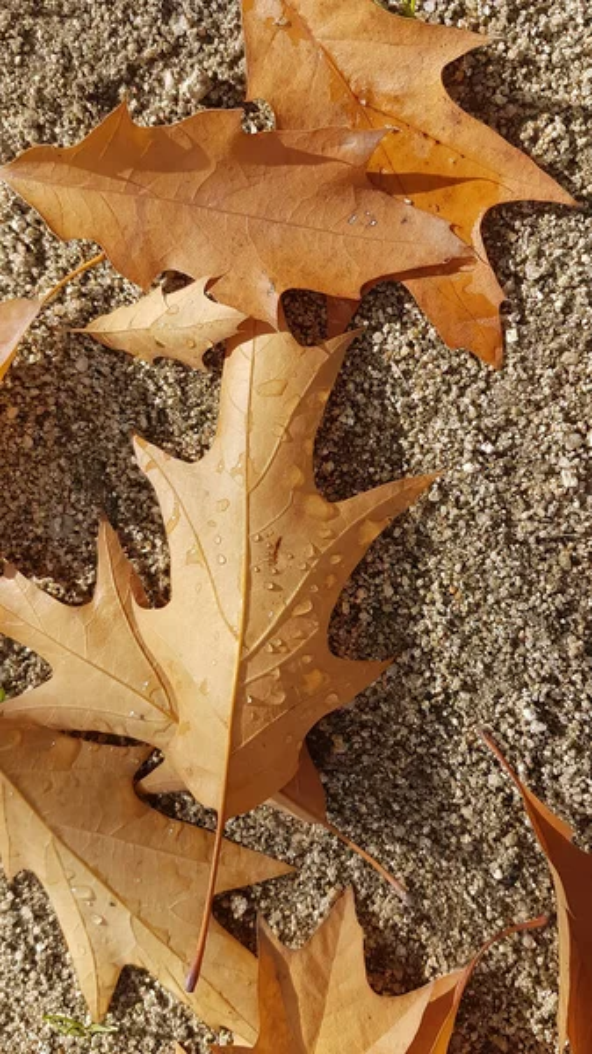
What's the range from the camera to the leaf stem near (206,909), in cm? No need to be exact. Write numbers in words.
Thirty-seven centimetres.
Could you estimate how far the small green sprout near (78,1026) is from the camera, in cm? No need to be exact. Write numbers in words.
Thirty-nine centimetres.
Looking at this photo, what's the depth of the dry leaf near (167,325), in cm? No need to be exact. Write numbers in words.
Thirty-seven centimetres.
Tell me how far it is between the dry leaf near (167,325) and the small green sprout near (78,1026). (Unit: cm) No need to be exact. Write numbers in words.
Eighteen centimetres.
